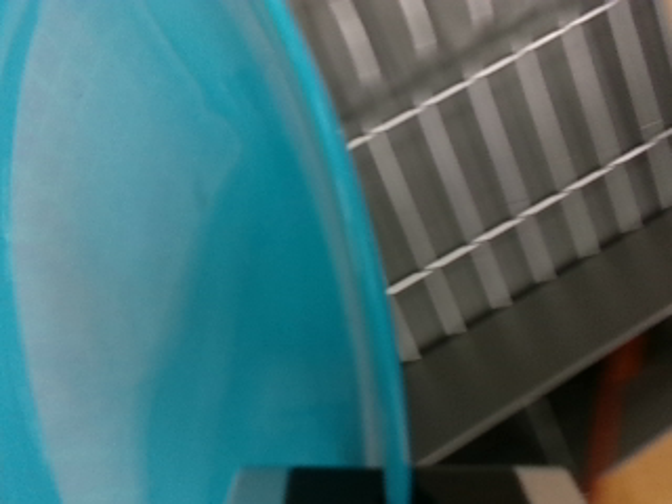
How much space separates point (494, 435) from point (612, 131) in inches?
7.56

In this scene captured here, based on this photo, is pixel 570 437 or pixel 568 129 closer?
pixel 570 437

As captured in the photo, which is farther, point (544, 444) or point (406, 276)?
point (406, 276)

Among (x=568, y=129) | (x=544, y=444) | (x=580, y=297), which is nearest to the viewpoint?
(x=544, y=444)

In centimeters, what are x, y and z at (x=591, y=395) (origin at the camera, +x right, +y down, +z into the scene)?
(12.8, 7.6, 33.9)

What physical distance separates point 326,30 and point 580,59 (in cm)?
15.0

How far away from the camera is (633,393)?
1.059 feet

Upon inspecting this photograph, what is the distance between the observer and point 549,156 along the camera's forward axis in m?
0.38

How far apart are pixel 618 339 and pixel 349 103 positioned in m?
0.18

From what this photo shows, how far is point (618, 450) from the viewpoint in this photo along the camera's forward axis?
0.949 ft

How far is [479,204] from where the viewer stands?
375 millimetres

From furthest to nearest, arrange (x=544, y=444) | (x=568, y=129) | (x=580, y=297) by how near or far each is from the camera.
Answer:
(x=568, y=129), (x=580, y=297), (x=544, y=444)

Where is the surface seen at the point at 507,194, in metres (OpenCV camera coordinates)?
(0.094, -0.033, 0.377)

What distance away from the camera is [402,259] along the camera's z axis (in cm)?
37.0

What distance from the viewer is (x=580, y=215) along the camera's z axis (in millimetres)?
388

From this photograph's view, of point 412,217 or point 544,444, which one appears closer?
point 544,444

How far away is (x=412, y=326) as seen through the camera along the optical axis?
0.37 meters

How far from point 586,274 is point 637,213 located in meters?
0.06

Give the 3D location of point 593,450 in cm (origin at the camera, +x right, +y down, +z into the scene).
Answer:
(11.3, 9.2, 29.7)

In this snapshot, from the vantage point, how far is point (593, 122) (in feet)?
1.25

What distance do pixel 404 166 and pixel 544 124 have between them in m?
0.09

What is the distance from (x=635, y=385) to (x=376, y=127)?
19.0 centimetres

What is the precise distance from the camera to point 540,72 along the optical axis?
370 mm
